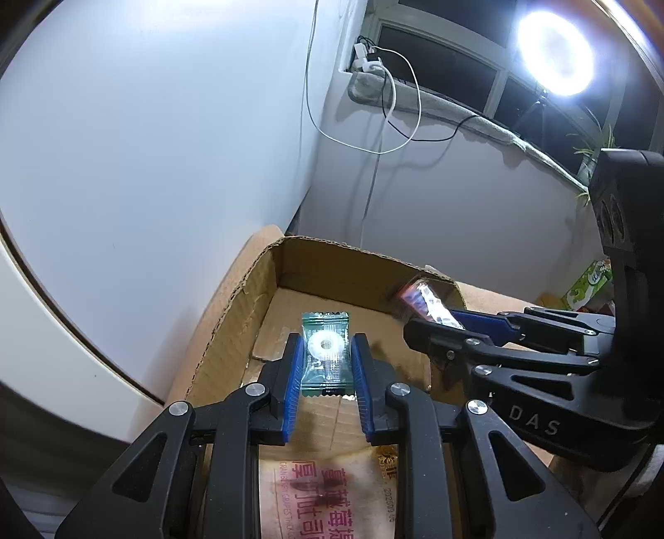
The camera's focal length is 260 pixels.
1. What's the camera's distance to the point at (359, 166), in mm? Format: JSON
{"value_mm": 600}
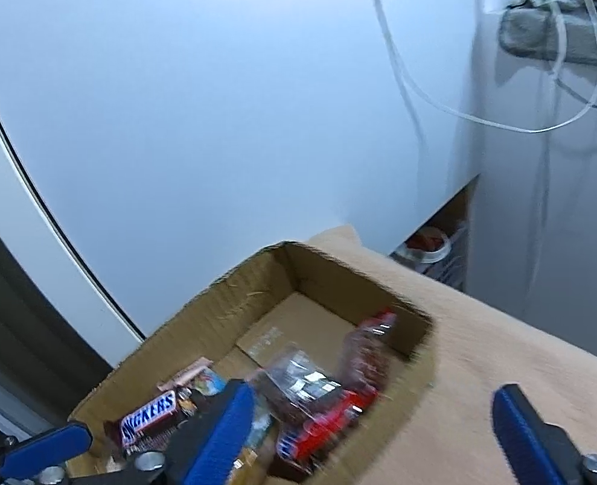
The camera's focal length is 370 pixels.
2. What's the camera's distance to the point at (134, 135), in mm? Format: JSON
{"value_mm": 259}
